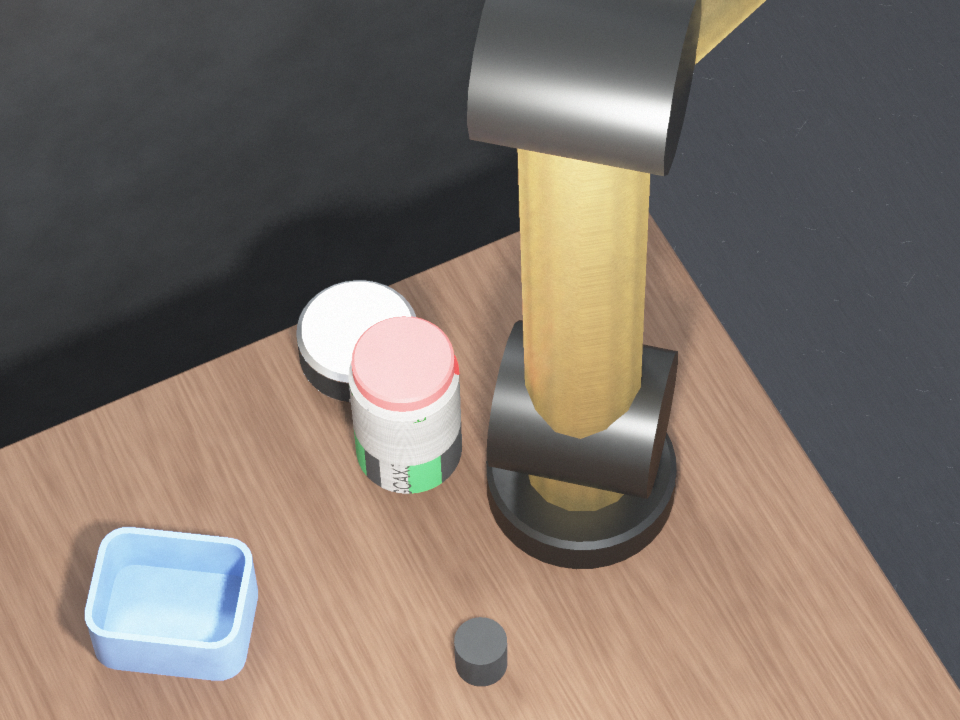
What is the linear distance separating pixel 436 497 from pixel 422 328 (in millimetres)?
135

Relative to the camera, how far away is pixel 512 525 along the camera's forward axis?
1.891 meters

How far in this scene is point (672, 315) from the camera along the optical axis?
2012 millimetres

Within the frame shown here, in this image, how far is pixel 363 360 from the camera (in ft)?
6.075

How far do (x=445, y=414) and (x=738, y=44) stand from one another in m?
1.157

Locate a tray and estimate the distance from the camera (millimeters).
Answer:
(172, 603), 1892 millimeters

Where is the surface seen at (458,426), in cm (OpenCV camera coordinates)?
(-1.4, 4.5, 190.7)

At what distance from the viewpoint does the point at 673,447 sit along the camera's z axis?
1.954m

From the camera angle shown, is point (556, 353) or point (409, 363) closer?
point (556, 353)

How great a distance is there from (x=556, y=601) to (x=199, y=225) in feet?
1.628

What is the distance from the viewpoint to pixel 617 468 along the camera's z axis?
1809 mm

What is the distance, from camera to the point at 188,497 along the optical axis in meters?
1.939

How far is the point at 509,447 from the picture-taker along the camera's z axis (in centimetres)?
181.9

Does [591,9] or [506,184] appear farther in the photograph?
[506,184]

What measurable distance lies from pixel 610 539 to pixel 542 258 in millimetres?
309

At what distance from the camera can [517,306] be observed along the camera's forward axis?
6.620ft

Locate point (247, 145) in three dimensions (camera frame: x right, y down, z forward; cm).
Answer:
(-17.7, -16.3, 215.9)

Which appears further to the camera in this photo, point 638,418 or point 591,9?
point 638,418
